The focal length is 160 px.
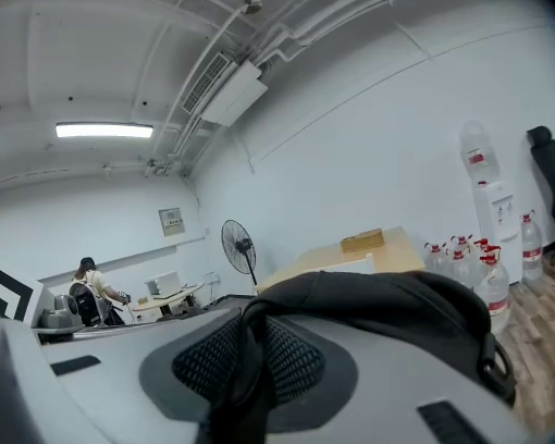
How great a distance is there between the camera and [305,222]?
2.111 metres

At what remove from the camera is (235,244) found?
222.9cm

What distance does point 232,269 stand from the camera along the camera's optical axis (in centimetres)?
313.6

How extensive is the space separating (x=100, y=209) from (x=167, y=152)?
1.715m

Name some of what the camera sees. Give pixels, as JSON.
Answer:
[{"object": "bag", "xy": [392, 301]}]

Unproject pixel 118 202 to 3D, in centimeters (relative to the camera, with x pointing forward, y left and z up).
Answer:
(227.1, 298.6, 41.4)

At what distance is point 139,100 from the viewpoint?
62.75 inches

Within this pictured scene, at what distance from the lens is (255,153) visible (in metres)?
2.414

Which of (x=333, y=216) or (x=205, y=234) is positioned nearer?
(x=333, y=216)

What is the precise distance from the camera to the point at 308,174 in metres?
1.996

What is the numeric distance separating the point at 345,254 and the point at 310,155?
4.162 ft

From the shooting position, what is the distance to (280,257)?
2415mm

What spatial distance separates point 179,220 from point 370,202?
341.1 cm

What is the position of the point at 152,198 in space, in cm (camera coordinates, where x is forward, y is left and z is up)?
(282.5, 255.3, 52.4)

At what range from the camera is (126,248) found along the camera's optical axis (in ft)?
7.328

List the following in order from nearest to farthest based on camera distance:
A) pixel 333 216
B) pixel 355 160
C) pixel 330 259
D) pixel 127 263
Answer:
pixel 330 259 → pixel 355 160 → pixel 333 216 → pixel 127 263

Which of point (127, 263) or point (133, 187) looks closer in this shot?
point (127, 263)

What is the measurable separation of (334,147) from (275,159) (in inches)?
31.77
